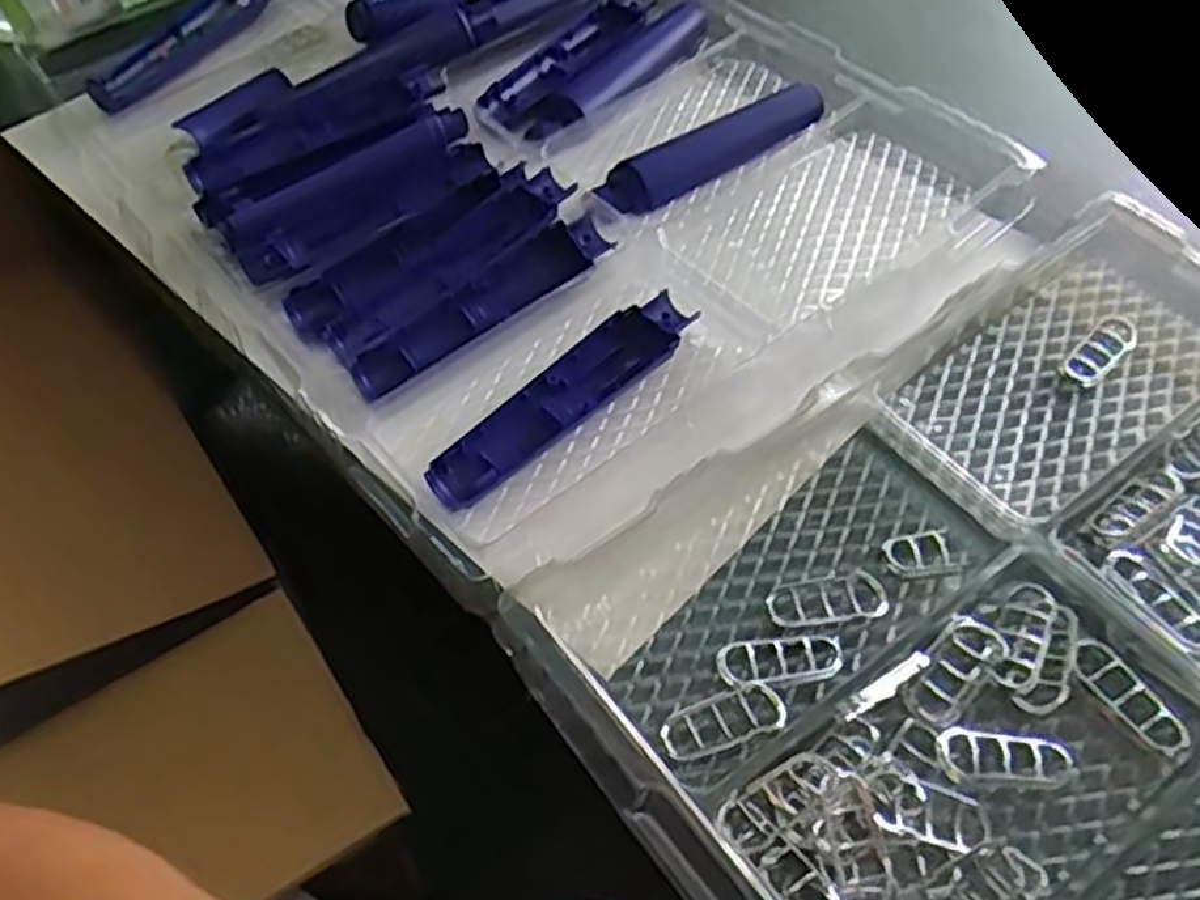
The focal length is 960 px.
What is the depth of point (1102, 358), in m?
0.512
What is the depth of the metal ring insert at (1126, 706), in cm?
40.3
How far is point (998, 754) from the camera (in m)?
0.384
